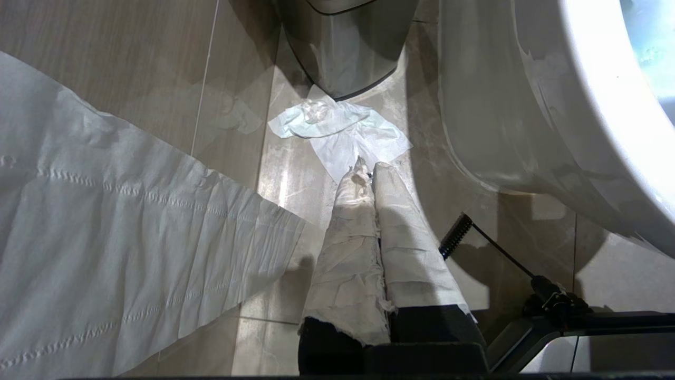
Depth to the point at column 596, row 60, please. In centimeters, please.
24.3
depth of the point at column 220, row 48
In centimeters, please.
45.5
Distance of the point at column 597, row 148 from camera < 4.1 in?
no
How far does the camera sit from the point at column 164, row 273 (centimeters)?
17.7
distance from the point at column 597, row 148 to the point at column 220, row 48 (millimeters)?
431
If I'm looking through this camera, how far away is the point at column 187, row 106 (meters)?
0.393
